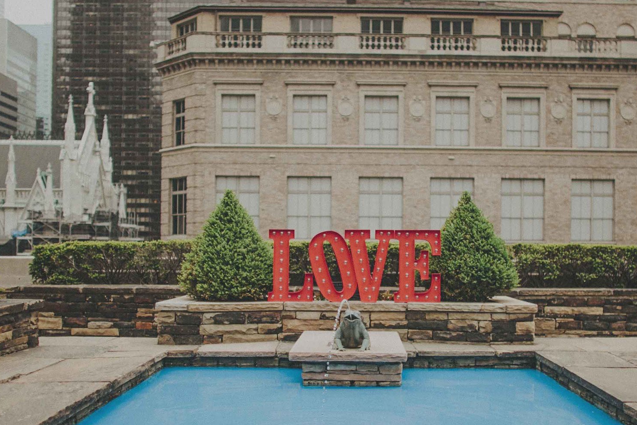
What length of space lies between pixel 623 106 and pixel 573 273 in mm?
16228

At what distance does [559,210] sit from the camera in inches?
927

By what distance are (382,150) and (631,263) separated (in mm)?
14119

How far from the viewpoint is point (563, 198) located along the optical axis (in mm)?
23571

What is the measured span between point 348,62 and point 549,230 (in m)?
12.0

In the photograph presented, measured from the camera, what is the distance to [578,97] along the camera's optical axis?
23.9 m

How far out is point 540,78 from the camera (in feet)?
78.7

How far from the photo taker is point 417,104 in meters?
24.1

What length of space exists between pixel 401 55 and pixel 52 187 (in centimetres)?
3780

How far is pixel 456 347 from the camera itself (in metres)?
8.68

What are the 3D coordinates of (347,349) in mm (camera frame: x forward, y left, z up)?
(7577, -436, -2004)

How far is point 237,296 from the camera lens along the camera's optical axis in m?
9.79

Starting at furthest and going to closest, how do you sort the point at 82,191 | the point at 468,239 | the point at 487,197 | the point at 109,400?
the point at 82,191 > the point at 487,197 > the point at 468,239 > the point at 109,400

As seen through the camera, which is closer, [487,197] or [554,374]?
[554,374]

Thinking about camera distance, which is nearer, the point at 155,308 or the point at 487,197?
the point at 155,308

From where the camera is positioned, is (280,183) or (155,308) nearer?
(155,308)

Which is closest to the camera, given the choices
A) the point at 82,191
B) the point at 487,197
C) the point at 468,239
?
the point at 468,239

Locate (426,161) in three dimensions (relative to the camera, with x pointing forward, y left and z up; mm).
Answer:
(23935, -4944, 2283)

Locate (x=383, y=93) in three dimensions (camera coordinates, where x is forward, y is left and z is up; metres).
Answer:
(24.40, -3.01, 5.38)

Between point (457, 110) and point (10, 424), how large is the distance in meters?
22.3

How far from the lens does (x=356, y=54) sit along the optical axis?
2424 centimetres

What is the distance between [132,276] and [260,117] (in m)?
13.9

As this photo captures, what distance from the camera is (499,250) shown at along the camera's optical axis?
31.8 feet
